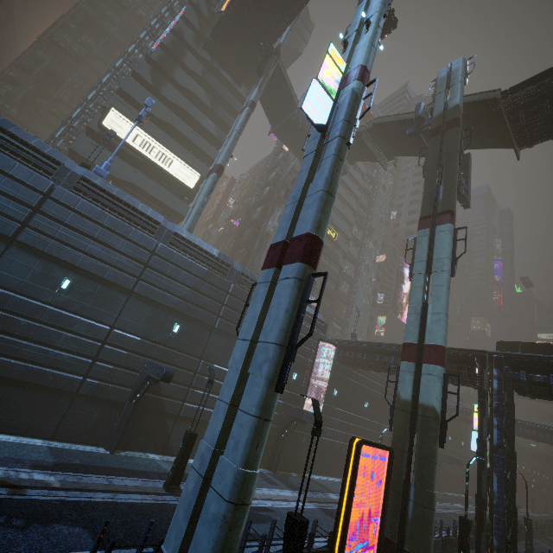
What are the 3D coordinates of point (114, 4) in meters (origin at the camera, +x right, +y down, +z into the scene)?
(-32.87, -55.13, 56.09)

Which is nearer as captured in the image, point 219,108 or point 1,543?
point 1,543

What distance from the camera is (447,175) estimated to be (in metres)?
19.4

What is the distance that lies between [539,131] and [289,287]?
24.9 m

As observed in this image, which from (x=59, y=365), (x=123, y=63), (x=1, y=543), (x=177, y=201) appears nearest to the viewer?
(x=1, y=543)

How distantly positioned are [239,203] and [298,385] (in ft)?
129

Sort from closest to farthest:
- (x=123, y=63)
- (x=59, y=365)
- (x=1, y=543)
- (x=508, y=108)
(x=1, y=543) → (x=59, y=365) → (x=508, y=108) → (x=123, y=63)

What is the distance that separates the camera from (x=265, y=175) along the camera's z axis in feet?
157

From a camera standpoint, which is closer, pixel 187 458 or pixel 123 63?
pixel 187 458

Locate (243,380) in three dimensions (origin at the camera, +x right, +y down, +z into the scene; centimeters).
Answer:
(-97, 304, 806)

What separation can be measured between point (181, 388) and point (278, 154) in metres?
42.7

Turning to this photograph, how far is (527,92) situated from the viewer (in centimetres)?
1966

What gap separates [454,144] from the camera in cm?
2016

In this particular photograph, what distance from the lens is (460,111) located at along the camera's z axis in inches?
847

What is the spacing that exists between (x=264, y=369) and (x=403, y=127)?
30625mm

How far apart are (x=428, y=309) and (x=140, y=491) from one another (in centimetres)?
1676

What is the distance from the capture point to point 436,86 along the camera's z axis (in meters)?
24.8

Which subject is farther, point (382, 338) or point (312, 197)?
point (382, 338)

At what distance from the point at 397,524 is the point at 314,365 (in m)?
14.1

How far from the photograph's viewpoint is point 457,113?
70.3 feet

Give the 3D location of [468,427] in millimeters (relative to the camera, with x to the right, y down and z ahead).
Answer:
(33831, 26533, 48656)

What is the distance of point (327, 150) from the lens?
34.9ft

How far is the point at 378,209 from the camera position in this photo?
6209 cm
